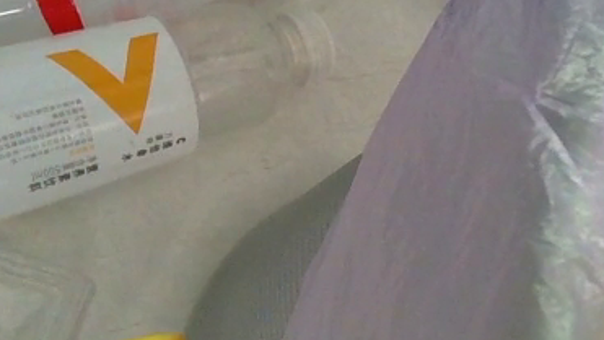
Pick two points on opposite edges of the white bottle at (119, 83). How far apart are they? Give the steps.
Actual span ≈ 6.2 cm
Opposite edges: (101, 26), (146, 168)
Apparent span = sqrt((146 - 101)^2 + (168 - 26)^2) = 149 px
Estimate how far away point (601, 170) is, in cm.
7.1
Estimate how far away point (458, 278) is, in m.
0.075
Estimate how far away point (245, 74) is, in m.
0.295
